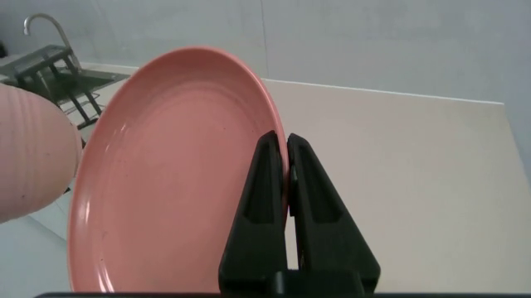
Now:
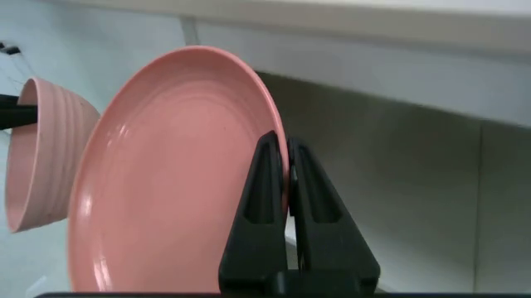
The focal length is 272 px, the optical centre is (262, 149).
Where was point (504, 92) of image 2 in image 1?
out of view
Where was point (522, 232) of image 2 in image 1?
out of view
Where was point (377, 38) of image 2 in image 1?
out of view
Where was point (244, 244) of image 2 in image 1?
on the gripper
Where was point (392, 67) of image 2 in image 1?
out of view
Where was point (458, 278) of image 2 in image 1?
out of view
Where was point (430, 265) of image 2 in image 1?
out of view
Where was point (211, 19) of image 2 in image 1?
hidden
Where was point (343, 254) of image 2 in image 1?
on the gripper
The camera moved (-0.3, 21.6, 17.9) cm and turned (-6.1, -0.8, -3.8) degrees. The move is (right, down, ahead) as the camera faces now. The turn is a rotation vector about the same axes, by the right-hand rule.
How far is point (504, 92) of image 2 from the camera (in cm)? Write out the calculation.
In image 1: out of view, so can't triangulate
Depth by eye ~ 14.3 cm
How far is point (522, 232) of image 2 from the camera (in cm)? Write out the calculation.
In image 1: out of view, so can't triangulate
Depth by eye ~ 29.4 cm
